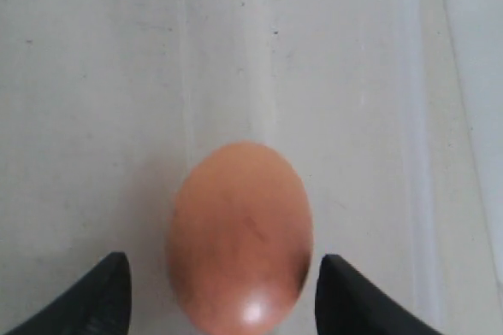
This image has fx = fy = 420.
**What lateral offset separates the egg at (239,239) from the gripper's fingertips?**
The arm's lateral step to align the jaws with the egg at (239,239) is 0.004 meters right.

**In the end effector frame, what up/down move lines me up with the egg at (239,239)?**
The up/down offset of the egg at (239,239) from the tool axis, in the tool frame, is 0.017 meters up.

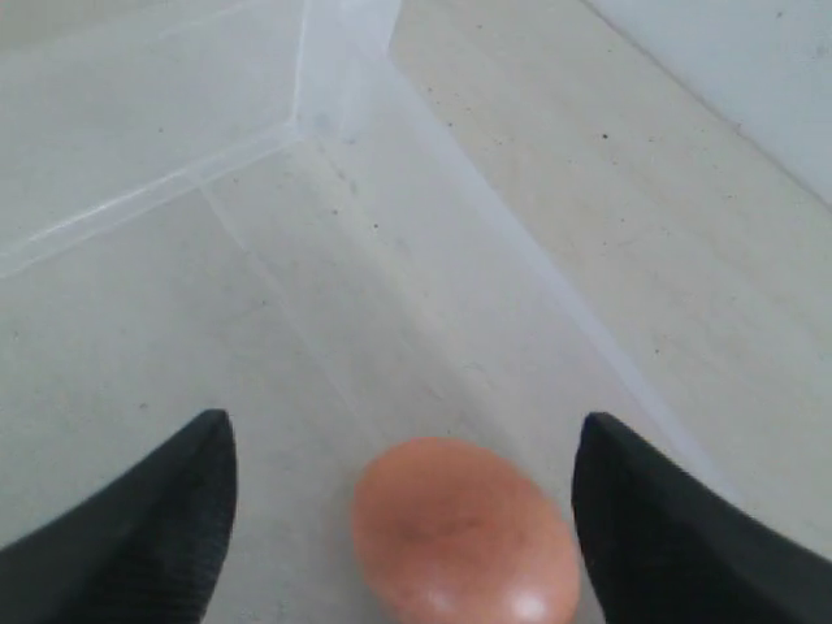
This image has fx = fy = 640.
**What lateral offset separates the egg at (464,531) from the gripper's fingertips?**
The arm's lateral step to align the jaws with the egg at (464,531) is 0.011 meters right.

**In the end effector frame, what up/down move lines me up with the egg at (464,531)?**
The up/down offset of the egg at (464,531) from the tool axis, in the tool frame, is 0.023 meters down.

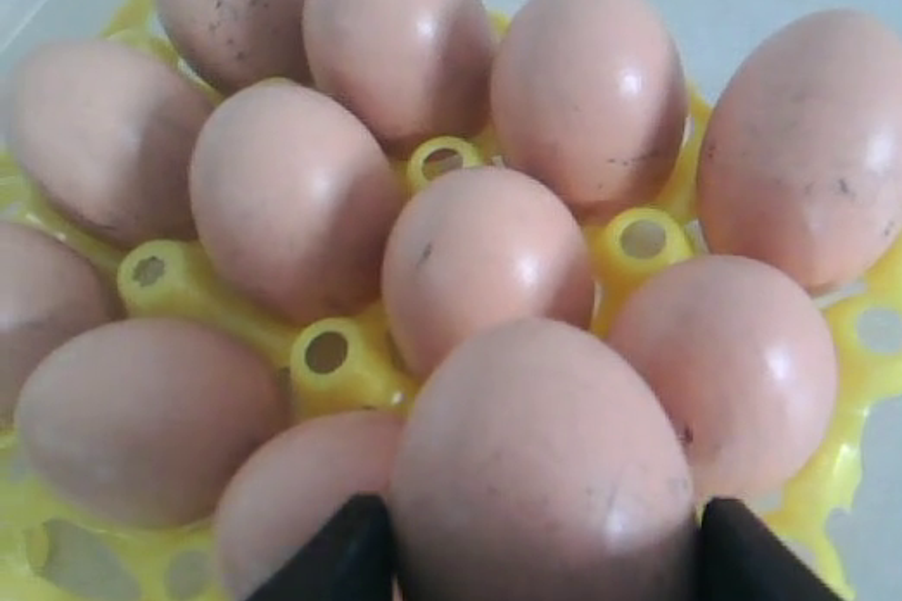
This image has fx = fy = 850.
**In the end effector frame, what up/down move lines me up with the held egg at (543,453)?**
The up/down offset of the held egg at (543,453) from the tool axis, in the tool frame, is 0.023 meters up.

